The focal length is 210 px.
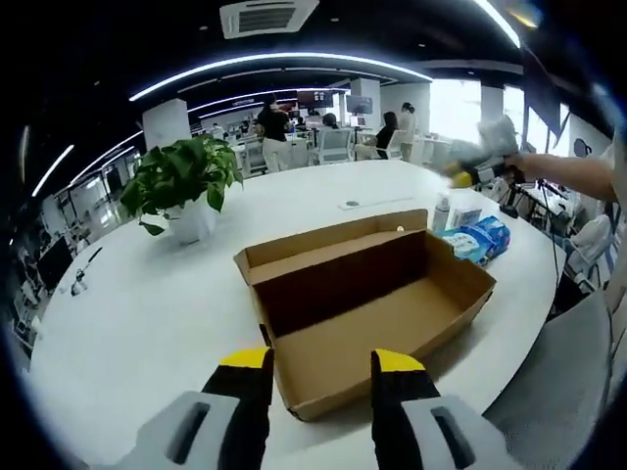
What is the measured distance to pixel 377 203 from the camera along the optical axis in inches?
24.66

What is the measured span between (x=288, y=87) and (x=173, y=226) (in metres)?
6.41

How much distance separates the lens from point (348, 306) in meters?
0.31

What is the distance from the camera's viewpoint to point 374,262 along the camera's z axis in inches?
12.06

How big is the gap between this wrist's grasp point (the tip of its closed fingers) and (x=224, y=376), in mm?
66

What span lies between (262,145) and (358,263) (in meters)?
2.80

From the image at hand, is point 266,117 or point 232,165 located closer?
point 232,165

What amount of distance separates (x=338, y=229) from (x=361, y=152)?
3.15 meters

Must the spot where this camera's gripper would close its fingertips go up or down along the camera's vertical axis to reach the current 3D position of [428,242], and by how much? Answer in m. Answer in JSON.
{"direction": "up", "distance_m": 0.073}

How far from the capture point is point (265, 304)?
0.844 ft

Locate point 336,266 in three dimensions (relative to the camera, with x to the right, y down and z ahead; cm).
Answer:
(1.8, 1.5, 28.0)

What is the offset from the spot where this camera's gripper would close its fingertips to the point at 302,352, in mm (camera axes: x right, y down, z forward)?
(-25, 78, 130)

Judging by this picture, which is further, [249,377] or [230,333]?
[230,333]

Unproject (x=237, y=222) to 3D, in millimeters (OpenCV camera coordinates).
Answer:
(-256, -99, 577)

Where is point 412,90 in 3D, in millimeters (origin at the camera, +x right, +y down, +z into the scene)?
(2375, -4374, 3766)

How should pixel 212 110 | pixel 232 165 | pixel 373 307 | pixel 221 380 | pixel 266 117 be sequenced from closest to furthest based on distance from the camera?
pixel 221 380
pixel 373 307
pixel 232 165
pixel 266 117
pixel 212 110

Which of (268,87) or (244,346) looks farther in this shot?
(268,87)

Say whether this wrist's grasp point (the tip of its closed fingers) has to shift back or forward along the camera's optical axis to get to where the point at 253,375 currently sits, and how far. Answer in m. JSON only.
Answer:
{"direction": "back", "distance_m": 0.047}

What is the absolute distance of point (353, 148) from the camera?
314.8cm

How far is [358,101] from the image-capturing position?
9.309 feet

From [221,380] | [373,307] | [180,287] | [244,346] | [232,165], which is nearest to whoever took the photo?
[221,380]

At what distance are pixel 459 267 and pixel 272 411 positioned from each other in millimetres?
327

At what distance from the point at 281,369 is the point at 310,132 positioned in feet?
10.62

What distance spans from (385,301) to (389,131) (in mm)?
3038

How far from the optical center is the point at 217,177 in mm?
457

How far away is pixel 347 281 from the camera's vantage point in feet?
0.99

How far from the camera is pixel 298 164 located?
2861 millimetres
